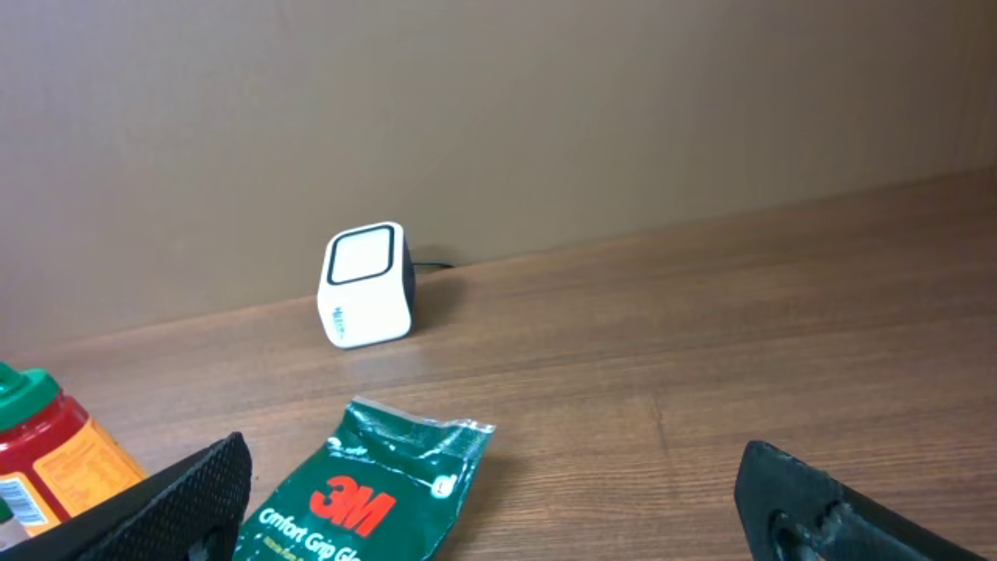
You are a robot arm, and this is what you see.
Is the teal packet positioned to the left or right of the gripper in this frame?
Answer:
Left.
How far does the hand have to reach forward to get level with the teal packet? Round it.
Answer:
15 cm.
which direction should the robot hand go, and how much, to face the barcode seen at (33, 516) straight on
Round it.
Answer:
Left 22 cm, down 13 cm.
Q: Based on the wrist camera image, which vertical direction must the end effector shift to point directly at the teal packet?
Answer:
Down.
